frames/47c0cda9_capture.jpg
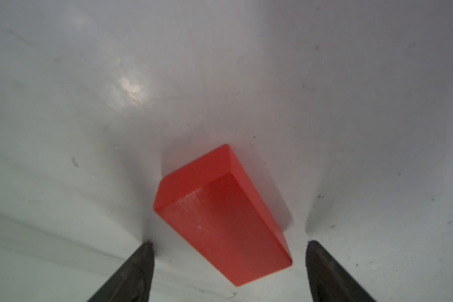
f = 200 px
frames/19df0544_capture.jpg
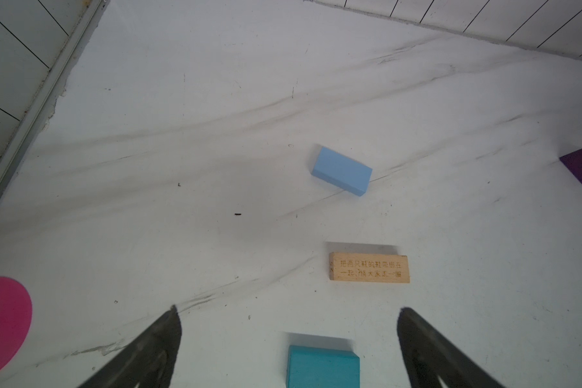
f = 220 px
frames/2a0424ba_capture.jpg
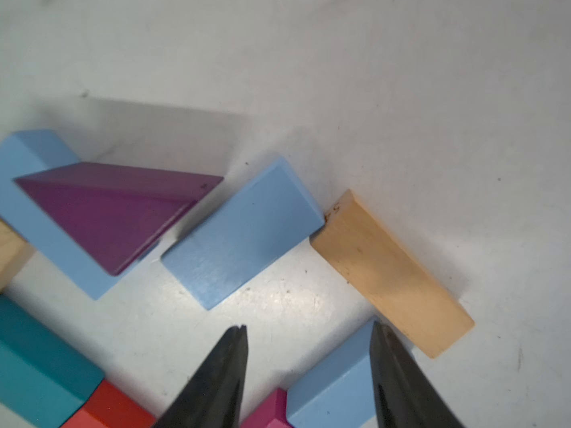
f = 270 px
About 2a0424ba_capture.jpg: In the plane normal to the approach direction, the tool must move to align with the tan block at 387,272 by 0.029 metres to the right and 0.013 metres up.
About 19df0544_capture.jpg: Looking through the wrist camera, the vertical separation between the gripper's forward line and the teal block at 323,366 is 0.115 metres down.
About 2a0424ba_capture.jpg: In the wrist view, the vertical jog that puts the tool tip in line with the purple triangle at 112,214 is 0.043 metres up.
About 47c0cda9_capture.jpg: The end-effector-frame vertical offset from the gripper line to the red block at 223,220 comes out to 0.031 metres up.
